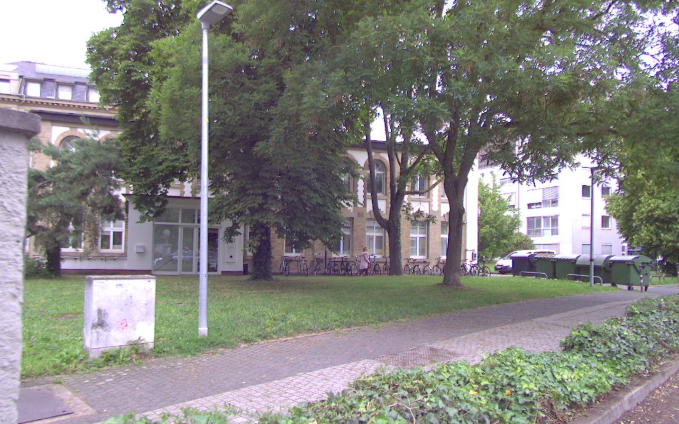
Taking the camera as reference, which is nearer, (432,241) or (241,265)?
(241,265)

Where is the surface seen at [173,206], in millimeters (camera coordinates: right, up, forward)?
(-8160, 285, 22542)

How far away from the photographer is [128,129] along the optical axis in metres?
17.9

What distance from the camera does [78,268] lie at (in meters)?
21.0

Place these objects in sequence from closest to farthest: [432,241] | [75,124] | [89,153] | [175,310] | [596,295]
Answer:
[175,310] → [596,295] → [89,153] → [75,124] → [432,241]

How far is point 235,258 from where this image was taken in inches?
916

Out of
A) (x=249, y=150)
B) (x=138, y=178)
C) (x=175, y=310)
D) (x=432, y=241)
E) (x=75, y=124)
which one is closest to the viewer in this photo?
(x=175, y=310)

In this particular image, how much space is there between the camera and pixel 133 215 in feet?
71.5

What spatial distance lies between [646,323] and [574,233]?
50156mm

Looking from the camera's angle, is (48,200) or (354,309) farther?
(48,200)

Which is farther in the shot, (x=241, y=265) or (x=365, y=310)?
(x=241, y=265)

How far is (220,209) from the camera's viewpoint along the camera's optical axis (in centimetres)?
1311

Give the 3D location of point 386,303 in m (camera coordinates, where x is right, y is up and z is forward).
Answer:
(1.07, -2.05, 10.96)

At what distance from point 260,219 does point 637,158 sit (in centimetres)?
948

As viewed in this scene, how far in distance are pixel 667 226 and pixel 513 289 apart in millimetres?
26000

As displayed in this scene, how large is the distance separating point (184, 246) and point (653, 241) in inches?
1301

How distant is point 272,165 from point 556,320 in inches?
265

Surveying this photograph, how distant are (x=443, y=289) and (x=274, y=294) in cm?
514

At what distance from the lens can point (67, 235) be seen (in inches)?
628

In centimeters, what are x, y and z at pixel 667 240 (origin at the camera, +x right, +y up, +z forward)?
(2278, -202, 3505)

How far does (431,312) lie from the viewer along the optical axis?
399 inches

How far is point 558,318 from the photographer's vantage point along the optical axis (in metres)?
9.72

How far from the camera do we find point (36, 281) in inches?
623
